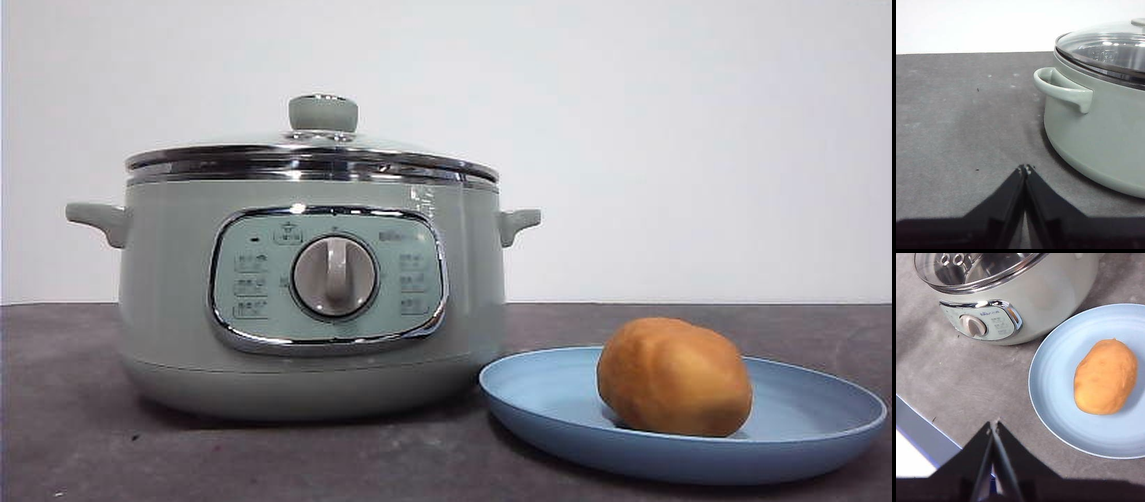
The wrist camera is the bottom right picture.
[request] Checking: how far is the potato at pixel (x=1106, y=376) from my camera right now (centimeters)?
[reply] 26.9 cm
[request] How big is the potato at pixel (x=1106, y=376) along its longest side (centimeters)?
[reply] 8.8 cm
[request] Depth of the steamer at pixel (x=1034, y=306) from the viewer (centimeters)?
[reply] 32.1 cm
